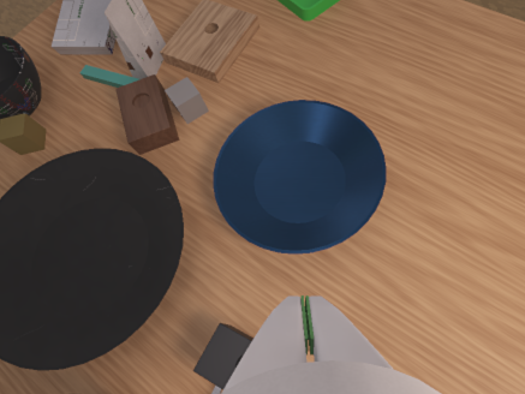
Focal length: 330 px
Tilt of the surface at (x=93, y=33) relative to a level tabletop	9°
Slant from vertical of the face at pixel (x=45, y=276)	90°
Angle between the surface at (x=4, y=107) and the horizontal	78°
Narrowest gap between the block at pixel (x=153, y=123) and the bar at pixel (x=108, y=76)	0.7 centimetres
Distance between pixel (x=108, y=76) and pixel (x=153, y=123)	10.6 centimetres
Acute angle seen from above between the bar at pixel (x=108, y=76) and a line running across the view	24°
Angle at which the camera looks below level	62°
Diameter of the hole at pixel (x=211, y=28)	1.6 centimetres
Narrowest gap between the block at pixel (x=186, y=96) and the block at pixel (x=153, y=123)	0.6 centimetres
